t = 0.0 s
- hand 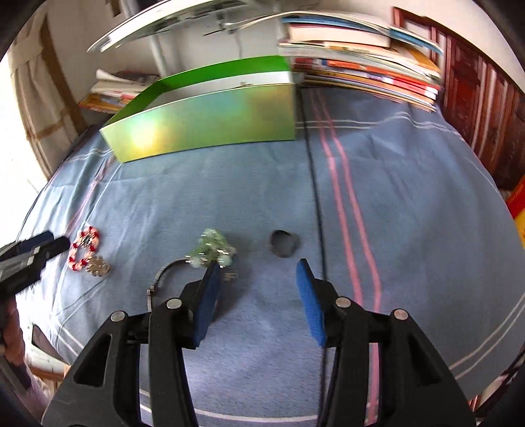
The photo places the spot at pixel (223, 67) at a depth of 312 millimetres.
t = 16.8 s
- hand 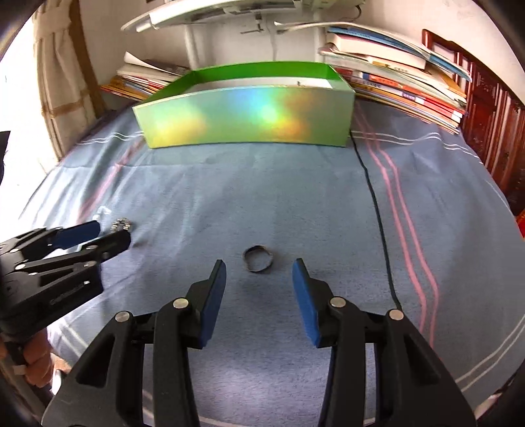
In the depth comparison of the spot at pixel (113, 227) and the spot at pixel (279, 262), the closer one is the spot at pixel (279, 262).
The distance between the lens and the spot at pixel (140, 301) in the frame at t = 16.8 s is 122 millimetres.
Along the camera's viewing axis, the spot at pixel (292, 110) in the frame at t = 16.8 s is 196 millimetres out.
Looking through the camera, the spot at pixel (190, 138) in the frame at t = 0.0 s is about 233 millimetres away.
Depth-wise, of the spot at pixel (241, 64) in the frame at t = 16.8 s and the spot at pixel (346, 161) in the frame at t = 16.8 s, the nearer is the spot at pixel (346, 161) in the frame at t = 16.8 s.
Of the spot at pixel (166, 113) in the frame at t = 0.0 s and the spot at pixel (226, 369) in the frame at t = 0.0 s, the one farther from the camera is the spot at pixel (166, 113) in the frame at t = 0.0 s.
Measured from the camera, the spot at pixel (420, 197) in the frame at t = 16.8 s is 160 millimetres away.
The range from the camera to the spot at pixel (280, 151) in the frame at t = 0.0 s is 219 millimetres.
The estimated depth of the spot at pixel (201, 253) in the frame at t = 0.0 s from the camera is 143 millimetres.
